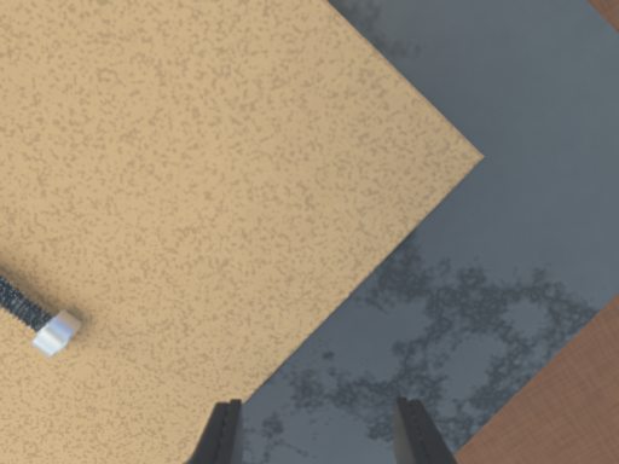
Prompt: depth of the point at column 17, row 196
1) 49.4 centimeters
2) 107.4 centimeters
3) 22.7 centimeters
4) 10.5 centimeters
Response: 4

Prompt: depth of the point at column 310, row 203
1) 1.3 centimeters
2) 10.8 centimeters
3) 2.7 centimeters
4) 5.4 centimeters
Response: 2

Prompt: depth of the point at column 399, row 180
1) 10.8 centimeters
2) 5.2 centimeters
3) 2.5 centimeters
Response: 1

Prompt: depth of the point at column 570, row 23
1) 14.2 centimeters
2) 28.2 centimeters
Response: 1

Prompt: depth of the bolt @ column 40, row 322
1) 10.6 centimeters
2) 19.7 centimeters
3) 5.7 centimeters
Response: 1

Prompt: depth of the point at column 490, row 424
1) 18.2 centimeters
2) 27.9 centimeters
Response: 1

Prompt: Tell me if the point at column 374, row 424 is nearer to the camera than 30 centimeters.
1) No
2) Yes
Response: 2

